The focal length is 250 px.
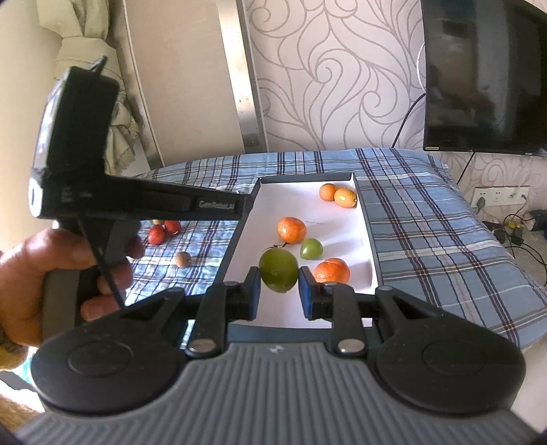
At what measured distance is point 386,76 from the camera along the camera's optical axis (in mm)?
582

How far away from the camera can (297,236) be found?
33.5cm

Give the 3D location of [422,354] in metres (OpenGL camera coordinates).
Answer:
(0.035, -0.035, -0.047)

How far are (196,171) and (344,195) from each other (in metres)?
0.375

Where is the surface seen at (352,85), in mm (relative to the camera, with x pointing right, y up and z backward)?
(205, 340, -613)

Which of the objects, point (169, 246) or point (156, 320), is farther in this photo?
point (169, 246)

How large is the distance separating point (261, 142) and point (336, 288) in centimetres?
63.1

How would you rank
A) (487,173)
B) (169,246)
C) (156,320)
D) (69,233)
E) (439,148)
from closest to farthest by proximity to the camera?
1. (156,320)
2. (69,233)
3. (169,246)
4. (439,148)
5. (487,173)

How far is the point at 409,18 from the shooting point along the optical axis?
0.470 m

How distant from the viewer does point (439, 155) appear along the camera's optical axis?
67.8 cm

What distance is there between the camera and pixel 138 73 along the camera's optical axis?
58.7 centimetres

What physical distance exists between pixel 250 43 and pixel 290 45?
0.346 feet

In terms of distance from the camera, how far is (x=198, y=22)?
50.7 centimetres

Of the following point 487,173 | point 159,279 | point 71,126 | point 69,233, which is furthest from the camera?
point 487,173

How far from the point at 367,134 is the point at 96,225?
713 mm

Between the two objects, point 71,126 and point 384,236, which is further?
point 384,236

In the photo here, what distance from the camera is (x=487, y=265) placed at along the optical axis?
24.6 centimetres

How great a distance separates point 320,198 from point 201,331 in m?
0.394

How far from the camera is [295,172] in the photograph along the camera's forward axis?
1.813ft

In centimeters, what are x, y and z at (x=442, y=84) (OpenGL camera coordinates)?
(42.1, 32.1, -48.9)

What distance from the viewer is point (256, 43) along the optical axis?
0.572m

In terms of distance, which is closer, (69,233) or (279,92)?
(69,233)

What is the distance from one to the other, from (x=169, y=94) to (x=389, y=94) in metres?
0.622
